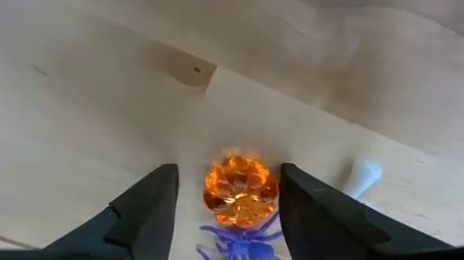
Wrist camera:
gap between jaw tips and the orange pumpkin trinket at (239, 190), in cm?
0.4 centimeters

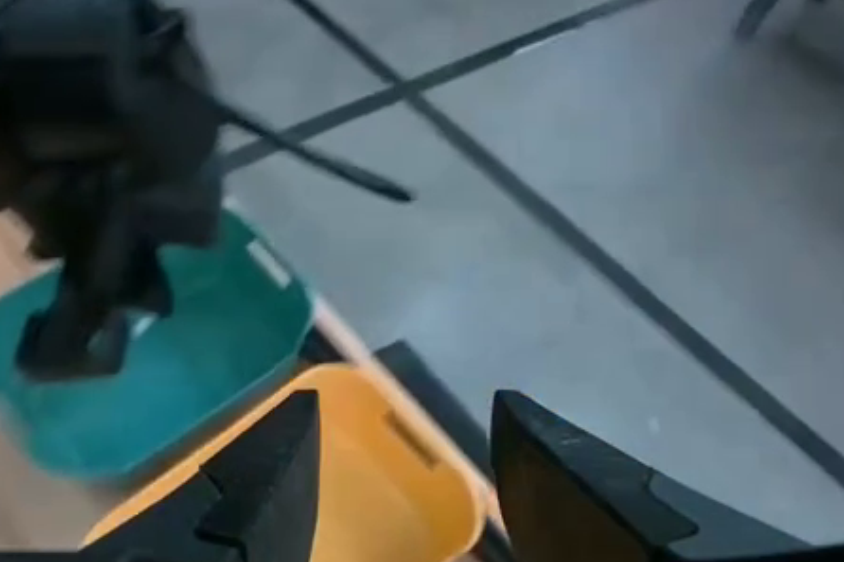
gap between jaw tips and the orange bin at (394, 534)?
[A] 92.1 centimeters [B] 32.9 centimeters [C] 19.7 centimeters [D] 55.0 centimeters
B

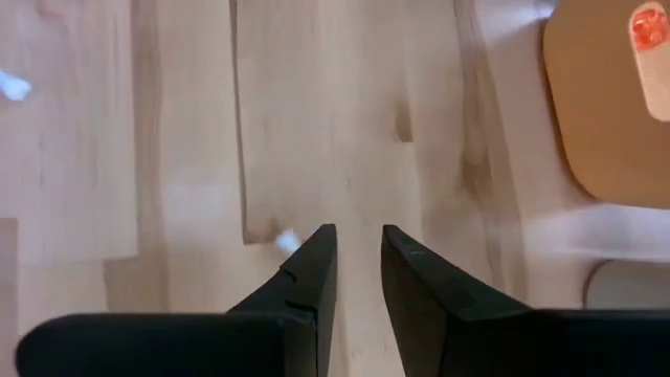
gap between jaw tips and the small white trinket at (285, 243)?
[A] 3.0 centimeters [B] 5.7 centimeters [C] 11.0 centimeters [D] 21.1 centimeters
B

